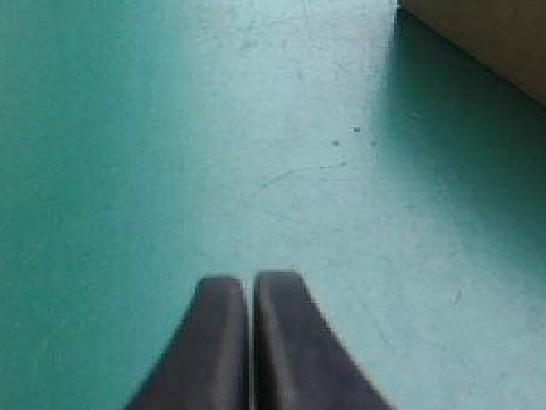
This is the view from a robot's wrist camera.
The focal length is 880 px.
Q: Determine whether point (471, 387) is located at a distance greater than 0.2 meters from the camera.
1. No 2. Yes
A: 2
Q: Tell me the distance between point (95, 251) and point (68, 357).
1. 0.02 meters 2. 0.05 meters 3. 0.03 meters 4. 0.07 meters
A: 2
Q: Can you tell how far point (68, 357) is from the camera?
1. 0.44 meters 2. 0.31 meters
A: 2
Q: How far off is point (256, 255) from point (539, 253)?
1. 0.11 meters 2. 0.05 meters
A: 1
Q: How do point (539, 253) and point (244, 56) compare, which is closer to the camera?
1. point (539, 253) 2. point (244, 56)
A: 1
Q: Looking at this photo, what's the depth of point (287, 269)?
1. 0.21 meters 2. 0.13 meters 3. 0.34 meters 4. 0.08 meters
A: 3
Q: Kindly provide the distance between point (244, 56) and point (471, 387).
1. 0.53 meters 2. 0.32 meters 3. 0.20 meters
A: 3
